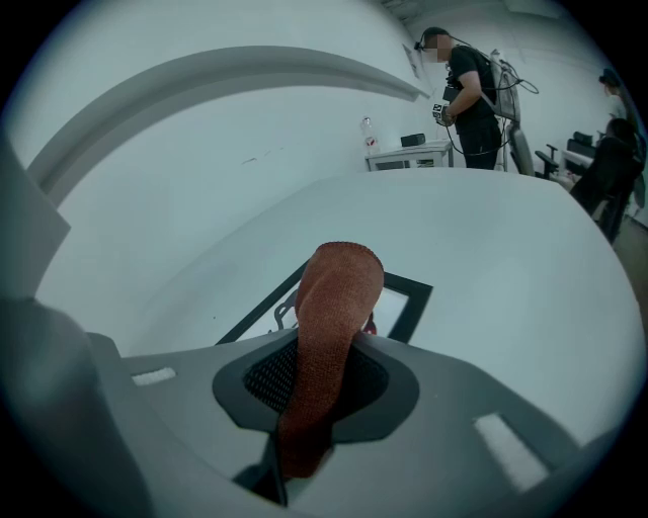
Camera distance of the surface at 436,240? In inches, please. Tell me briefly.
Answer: 6.7 inches.
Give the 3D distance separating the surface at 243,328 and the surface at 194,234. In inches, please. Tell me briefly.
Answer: It's about 22.5 inches.
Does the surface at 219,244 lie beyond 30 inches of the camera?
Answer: No
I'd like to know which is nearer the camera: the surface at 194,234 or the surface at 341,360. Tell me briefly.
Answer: Looks like the surface at 341,360.
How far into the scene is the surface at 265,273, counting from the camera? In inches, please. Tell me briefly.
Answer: Maybe 9.3 inches.
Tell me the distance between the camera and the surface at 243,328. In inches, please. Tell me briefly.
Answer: It's roughly 6.2 inches from the lens.
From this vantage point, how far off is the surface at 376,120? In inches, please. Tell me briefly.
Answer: The depth is 40.0 inches.
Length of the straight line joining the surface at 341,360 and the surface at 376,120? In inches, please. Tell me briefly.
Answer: Looks like 62.8 inches.
